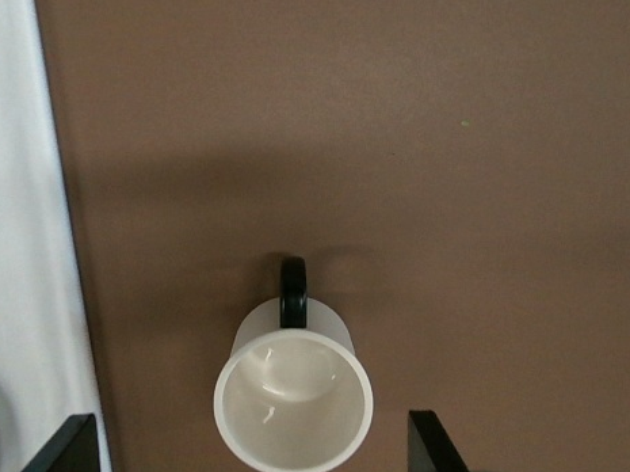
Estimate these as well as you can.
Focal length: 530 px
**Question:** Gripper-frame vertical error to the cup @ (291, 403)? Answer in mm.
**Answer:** Down: 99 millimetres

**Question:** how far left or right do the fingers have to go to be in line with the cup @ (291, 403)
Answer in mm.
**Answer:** Right: 16 millimetres

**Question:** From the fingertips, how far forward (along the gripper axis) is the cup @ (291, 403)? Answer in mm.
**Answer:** 225 millimetres

